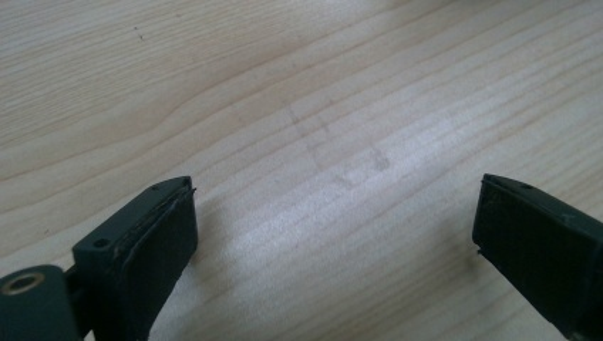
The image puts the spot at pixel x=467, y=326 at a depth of 9.5 cm.
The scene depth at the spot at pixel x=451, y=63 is 13.0 cm.
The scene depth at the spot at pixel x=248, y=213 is 10.8 cm.
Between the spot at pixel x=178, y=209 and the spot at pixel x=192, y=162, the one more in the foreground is the spot at pixel x=178, y=209.
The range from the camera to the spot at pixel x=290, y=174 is 11.3 cm.
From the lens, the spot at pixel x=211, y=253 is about 10.3 cm away.
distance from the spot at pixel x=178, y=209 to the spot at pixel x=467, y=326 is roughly 9.3 cm
